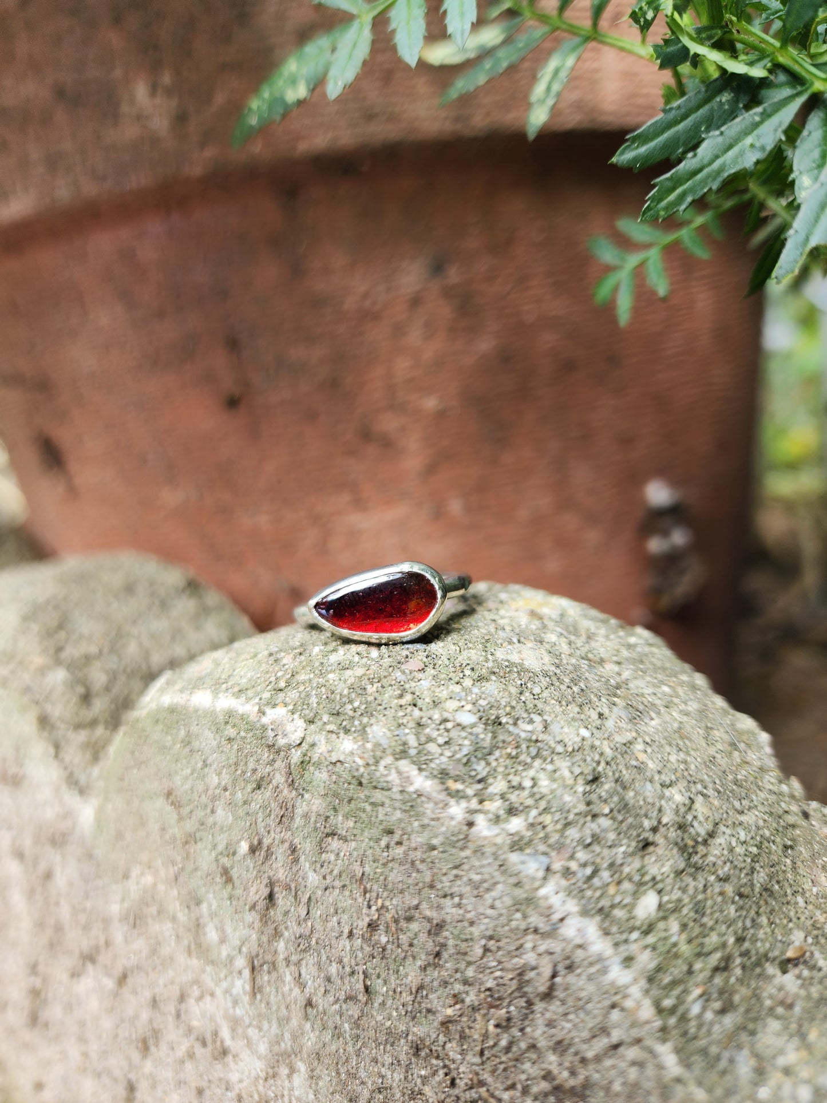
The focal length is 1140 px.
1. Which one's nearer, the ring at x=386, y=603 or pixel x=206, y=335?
ring at x=386, y=603
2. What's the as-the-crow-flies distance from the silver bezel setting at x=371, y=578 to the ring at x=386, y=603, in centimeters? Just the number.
0.4
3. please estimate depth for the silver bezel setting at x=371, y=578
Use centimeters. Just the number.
14.2
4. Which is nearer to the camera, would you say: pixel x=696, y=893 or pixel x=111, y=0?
pixel x=696, y=893
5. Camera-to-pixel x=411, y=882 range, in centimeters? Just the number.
12.6
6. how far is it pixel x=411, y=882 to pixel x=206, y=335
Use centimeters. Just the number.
10.6
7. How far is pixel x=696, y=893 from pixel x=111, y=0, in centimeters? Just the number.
14.9
